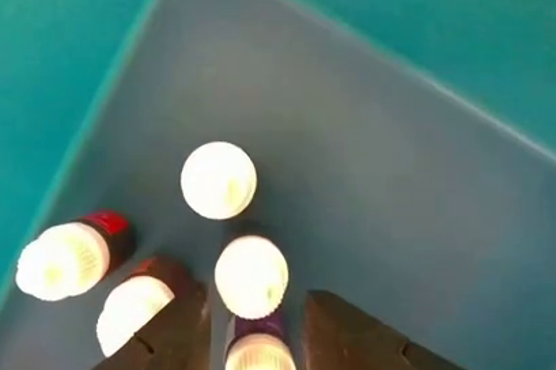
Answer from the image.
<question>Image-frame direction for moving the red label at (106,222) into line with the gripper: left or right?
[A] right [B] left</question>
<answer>A</answer>
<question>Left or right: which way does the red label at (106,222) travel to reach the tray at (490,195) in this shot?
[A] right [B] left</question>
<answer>A</answer>
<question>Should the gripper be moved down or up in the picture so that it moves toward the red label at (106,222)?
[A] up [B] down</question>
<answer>A</answer>
